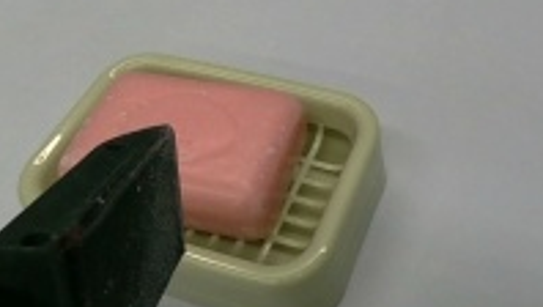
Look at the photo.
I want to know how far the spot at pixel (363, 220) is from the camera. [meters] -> 0.219 meters
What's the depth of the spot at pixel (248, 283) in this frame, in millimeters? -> 192 millimeters
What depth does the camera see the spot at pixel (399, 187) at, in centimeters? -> 23.7 centimeters
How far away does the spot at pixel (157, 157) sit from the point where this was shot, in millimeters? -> 93 millimeters
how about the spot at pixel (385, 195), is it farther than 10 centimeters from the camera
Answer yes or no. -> Yes
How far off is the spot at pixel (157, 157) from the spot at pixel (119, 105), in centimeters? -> 14.4 centimeters
